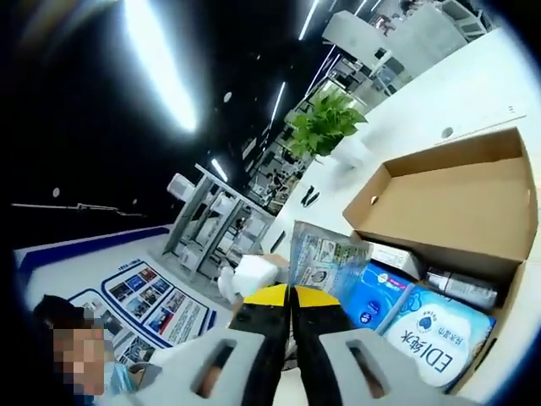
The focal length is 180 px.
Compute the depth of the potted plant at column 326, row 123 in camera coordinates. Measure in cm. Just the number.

62.7

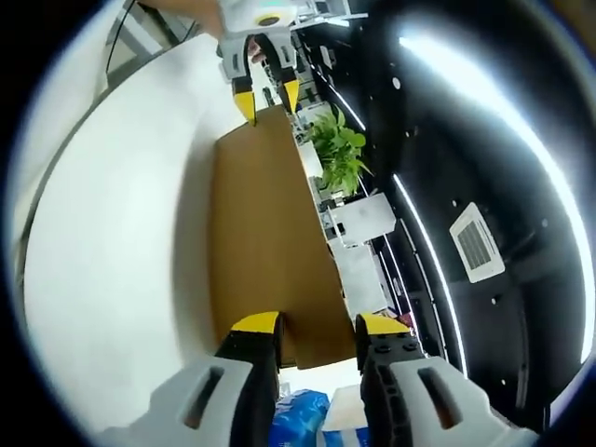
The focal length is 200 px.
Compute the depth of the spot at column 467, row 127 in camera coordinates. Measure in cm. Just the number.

150.3

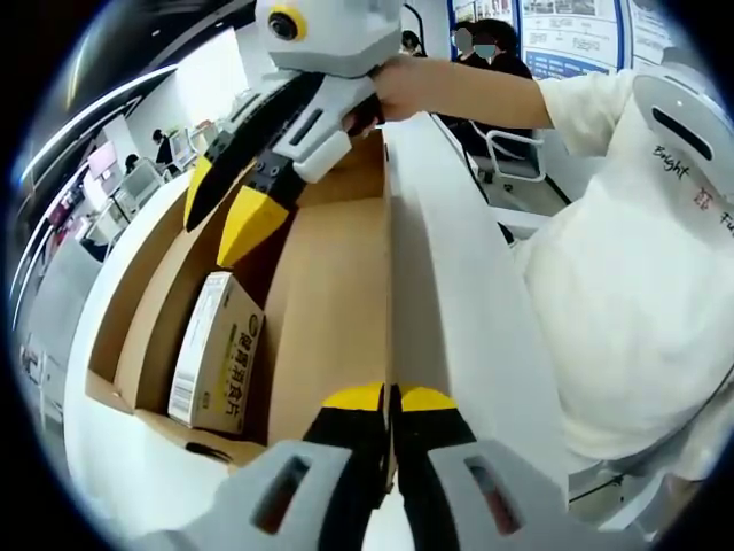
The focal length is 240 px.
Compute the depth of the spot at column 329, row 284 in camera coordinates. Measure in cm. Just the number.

21.9

